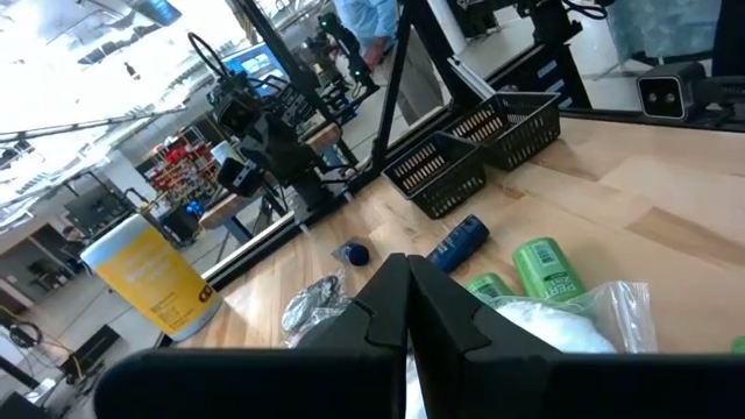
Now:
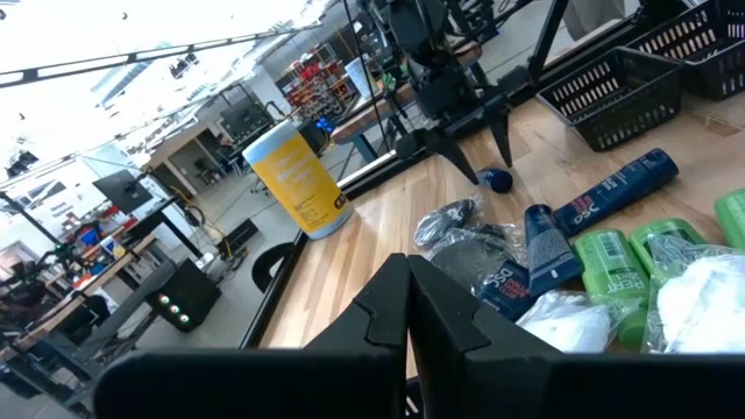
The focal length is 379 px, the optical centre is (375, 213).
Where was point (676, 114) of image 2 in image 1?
[485, 183]
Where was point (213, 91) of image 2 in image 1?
[55, 181]
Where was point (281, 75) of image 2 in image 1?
[142, 159]
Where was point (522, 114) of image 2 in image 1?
[374, 189]
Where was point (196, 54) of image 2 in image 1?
[29, 141]
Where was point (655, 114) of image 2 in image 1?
[470, 185]
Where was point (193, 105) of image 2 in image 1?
[26, 198]
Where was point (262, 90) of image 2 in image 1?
[119, 176]
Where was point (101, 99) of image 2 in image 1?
out of view
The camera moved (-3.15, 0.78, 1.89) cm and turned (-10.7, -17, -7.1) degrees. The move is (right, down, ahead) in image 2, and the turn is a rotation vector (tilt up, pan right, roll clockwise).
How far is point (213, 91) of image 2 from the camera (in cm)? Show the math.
In image 1: (55, 181)
Lens distortion: small
Corrected for the turn = (55, 181) rotated by (10.7, 17, 7.1) degrees = (214, 91)
Parallax in x = 214 − 213 = 1 px, too small to triangulate
Estimated depth ≈ 511.9 cm
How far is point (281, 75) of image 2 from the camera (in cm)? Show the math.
In image 1: (142, 159)
Lens distortion: small
Corrected for the turn = (142, 159) rotated by (10.7, 17, 7.1) degrees = (281, 75)
Parallax in x = 281 − 281 = 0 px, too small to triangulate
Estimated depth ≈ 525.7 cm
